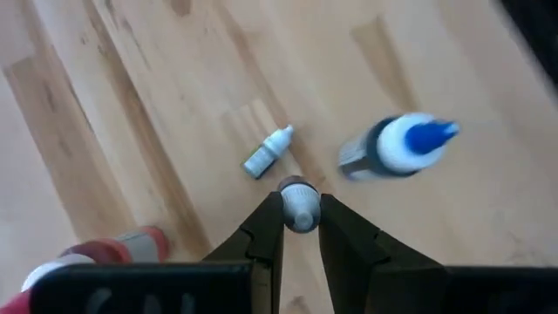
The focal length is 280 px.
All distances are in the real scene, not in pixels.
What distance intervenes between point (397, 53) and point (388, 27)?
2.6 cm

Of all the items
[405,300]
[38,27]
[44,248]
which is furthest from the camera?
[38,27]

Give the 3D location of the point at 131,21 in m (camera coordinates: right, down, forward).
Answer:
(-0.129, -0.119, 0.241)

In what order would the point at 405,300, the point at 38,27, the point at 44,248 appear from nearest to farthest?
the point at 405,300 < the point at 44,248 < the point at 38,27

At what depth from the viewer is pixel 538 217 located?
0.789 ft

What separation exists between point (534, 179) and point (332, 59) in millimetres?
205

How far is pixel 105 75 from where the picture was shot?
0.767 ft

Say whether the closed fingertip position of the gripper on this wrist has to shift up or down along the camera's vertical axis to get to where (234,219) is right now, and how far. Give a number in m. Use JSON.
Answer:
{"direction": "down", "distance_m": 0.028}

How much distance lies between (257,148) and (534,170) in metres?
0.242

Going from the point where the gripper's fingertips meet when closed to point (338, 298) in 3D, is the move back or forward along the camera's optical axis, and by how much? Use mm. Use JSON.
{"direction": "back", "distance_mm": 30}

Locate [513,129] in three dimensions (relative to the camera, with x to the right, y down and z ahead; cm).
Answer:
(20.7, -2.7, 24.9)

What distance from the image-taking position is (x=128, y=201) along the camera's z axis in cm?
22.2

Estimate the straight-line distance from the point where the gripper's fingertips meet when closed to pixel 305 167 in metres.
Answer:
0.125

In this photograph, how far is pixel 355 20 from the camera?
0.252m

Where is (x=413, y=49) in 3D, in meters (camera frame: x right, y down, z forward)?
(0.119, -0.100, 0.252)

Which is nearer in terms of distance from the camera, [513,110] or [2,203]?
[2,203]

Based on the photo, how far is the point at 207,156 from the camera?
230mm

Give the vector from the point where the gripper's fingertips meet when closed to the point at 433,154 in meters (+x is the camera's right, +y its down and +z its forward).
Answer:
(0.062, -0.022, 0.023)

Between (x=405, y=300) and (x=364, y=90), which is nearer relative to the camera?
(x=405, y=300)

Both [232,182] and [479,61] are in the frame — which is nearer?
[232,182]

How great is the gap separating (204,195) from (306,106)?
0.112 meters

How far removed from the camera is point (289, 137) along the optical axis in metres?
0.222

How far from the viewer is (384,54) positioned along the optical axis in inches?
9.83

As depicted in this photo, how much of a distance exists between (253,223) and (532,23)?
33.7cm

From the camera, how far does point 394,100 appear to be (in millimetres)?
245

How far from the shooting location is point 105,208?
0.221m

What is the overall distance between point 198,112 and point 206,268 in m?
0.215
